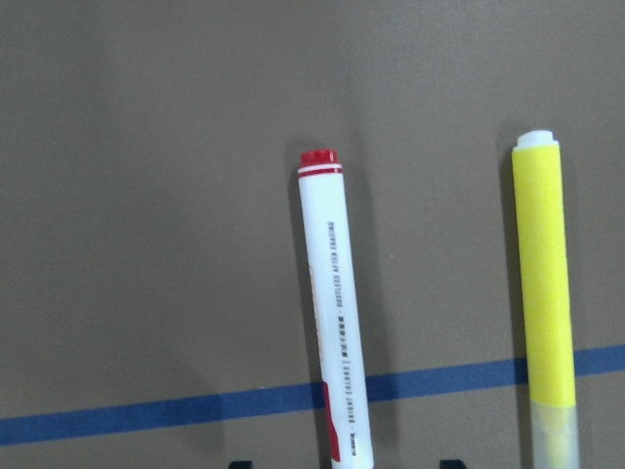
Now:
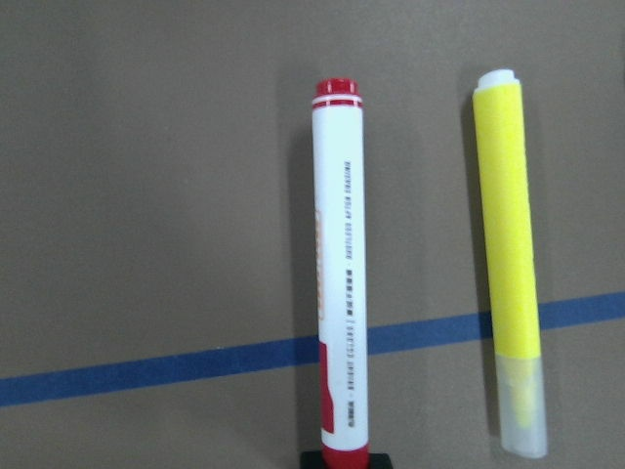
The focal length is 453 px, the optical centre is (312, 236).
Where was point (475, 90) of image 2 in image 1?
[513, 148]
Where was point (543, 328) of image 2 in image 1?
[577, 377]
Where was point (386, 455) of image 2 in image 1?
out of view
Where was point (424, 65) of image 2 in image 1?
[464, 123]
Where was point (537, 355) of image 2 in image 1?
[572, 403]
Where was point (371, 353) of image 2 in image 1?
[409, 395]
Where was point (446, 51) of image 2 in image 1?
[486, 109]
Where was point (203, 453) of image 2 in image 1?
out of view
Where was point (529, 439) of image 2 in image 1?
out of view
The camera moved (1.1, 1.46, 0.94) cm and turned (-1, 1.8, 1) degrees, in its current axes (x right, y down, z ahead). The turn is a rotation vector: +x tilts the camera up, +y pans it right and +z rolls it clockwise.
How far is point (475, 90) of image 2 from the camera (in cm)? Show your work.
Same point in image 1: (513, 148)
Lens distortion: small
Without the rotation = (513, 148) rotated by (1, -1.8, -1) degrees = (495, 138)
Disparity in y = 138 - 90 = 48 px
Pixels from centre = 138 - 236 = -98 px
Depth = (focal length * move down - pixels from centre * move ahead) / disparity = (453 * 1.46 - (-98) * 0.94) / 48 = (661.38 - (-92.12)) / 48 = 753.5 / 48 = 15.7 cm
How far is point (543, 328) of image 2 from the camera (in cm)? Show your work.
Same point in image 1: (577, 377)
Lens distortion: small
Without the rotation = (577, 377) rotated by (1, -1.8, -1) degrees = (559, 362)
Disparity in y = 362 - 328 = 34 px
Pixels from centre = 362 - 236 = 126 px
Depth = (focal length * move down - pixels from centre * move ahead) / disparity = (453 * 1.46 - 126 * 0.94) / 34 = (661.38 - 118.44) / 34 = 542.94 / 34 = 16.0 cm
